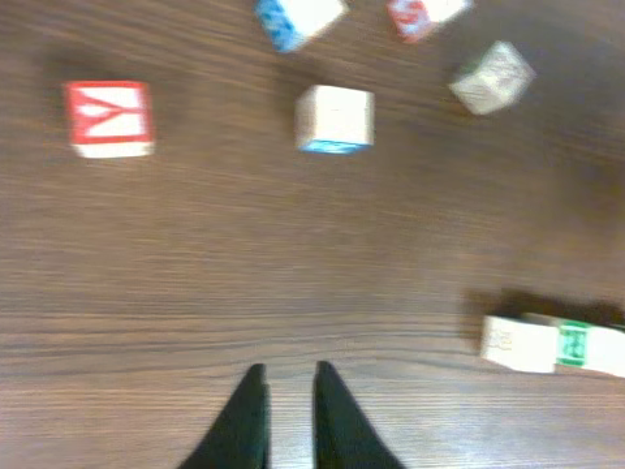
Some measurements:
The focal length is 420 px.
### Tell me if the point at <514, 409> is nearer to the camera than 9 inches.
no

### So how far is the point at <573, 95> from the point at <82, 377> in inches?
15.7 inches

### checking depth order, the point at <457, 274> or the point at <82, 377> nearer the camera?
the point at <82, 377>

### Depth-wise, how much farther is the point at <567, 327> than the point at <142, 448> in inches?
2.8 inches

